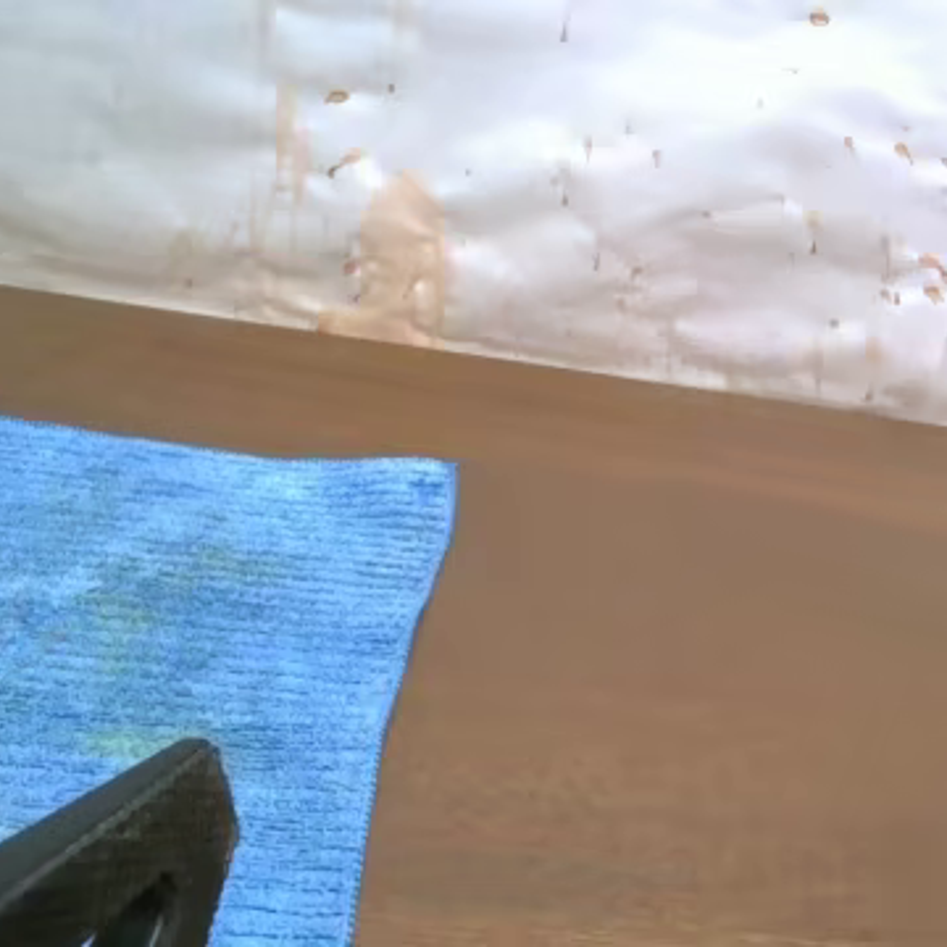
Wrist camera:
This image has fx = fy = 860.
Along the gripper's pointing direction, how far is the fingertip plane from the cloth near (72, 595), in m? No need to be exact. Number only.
0.20
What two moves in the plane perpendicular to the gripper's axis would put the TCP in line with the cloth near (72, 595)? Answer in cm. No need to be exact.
left 23; down 12
